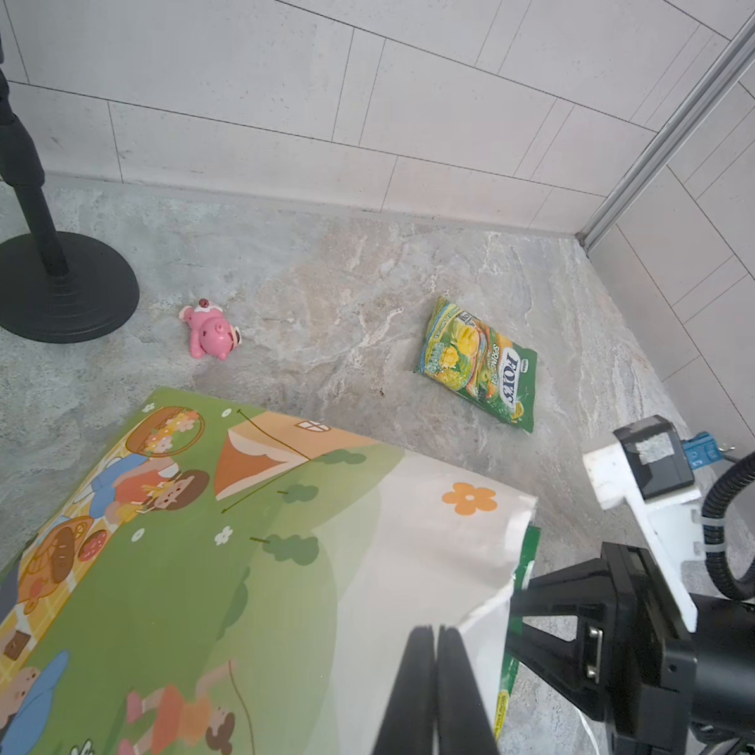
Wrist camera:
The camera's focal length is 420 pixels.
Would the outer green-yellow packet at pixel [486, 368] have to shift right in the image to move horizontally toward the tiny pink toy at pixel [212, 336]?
No.
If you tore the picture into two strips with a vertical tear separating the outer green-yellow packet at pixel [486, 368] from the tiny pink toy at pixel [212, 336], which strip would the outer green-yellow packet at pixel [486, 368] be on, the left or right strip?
Right.
